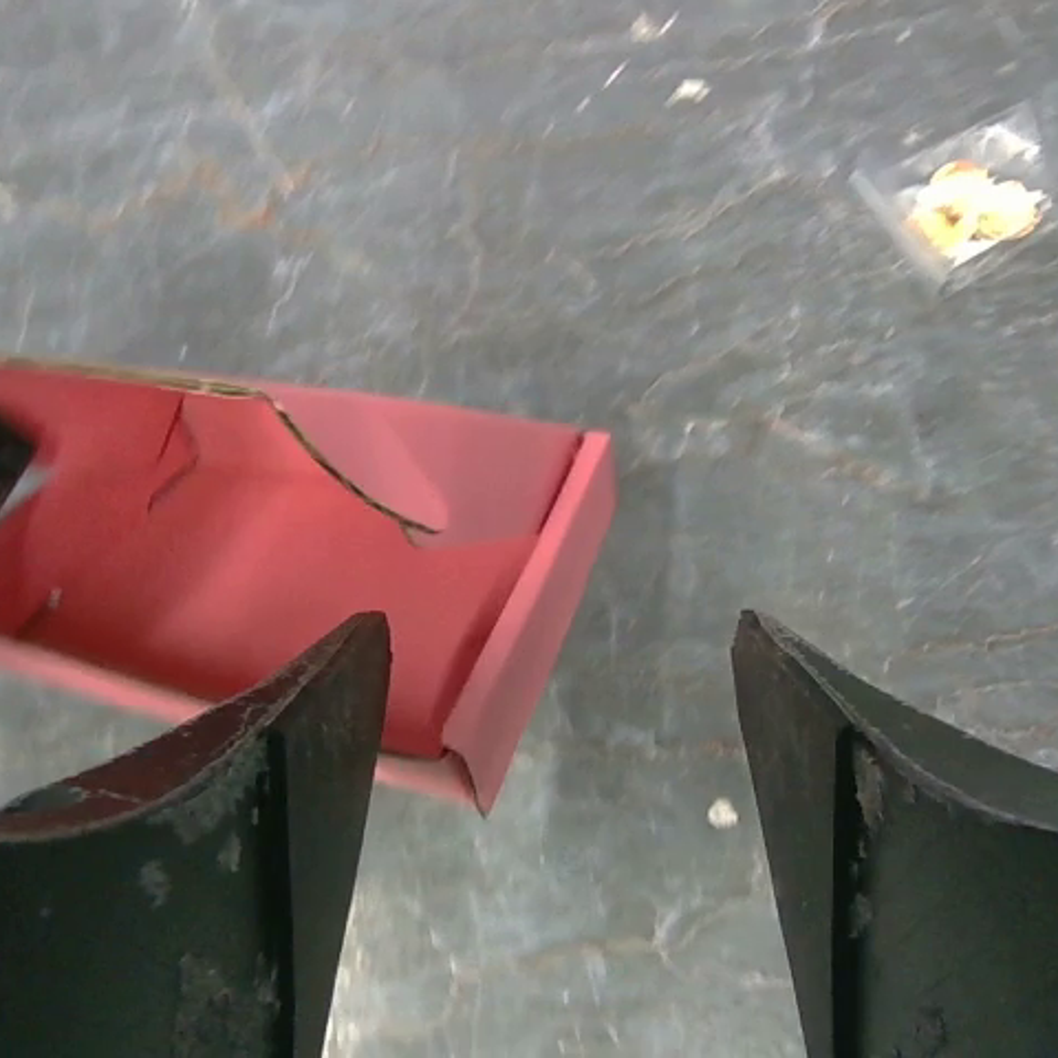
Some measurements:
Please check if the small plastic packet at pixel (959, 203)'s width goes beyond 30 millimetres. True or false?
true

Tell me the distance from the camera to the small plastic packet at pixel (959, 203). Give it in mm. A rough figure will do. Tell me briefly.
Roughly 234 millimetres from the viewpoint.

